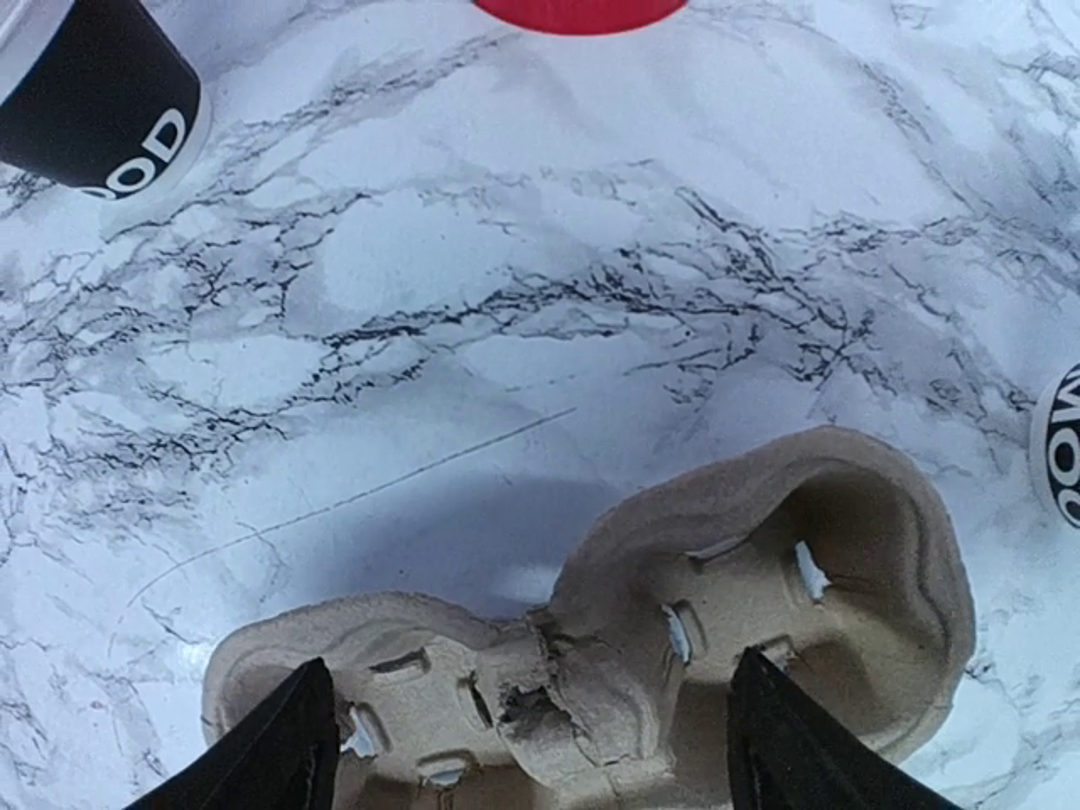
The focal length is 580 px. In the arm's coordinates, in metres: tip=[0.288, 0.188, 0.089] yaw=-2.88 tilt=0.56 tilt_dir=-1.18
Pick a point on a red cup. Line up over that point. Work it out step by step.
Red cup: pixel (549, 21)
Where the gripper would land: (543, 633)
Error right in the picture: about 0.003 m
Error up in the picture: about 0.197 m
Picture right, in the arm's axes = (cos(yaw), sin(yaw)) = (cos(-2.88), sin(-2.88)) = (-0.966, -0.259)
Picture up, in the arm's axes = (-sin(yaw), cos(yaw)) = (0.259, -0.966)
Move = error right * picture right + error up * picture up = 0.003 * (-0.966, -0.259) + 0.197 * (0.259, -0.966) = (0.048, -0.191) m
Target = tip + move = (0.288, 0.188) + (0.048, -0.191) = (0.336, -0.003) m
Distance to move = sqrt(0.048^2 + (-0.191)^2) = 0.197 m
Lined up before the move (within 0.02 m)? 0.197 >= 0.02, so no
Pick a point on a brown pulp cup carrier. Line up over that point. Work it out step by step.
Brown pulp cup carrier: pixel (586, 701)
Where the gripper would land: (543, 633)
Error right in the picture: about 0.010 m
Error up in the picture: about -0.016 m
Picture right, in the arm's axes = (cos(yaw), sin(yaw)) = (cos(-2.88), sin(-2.88)) = (-0.966, -0.259)
Picture up, in the arm's axes = (-sin(yaw), cos(yaw)) = (0.259, -0.966)
Move = error right * picture right + error up * picture up = 0.010 * (-0.966, -0.259) + (-0.016) * (0.259, -0.966) = (-0.014, 0.013) m
Target = tip + move = (0.288, 0.188) + (-0.014, 0.013) = (0.274, 0.201) m
Distance to move = sqrt((-0.014)^2 + 0.013^2) = 0.019 m
Lined up before the move (within 0.02 m)? 0.019 < 0.02, so yes
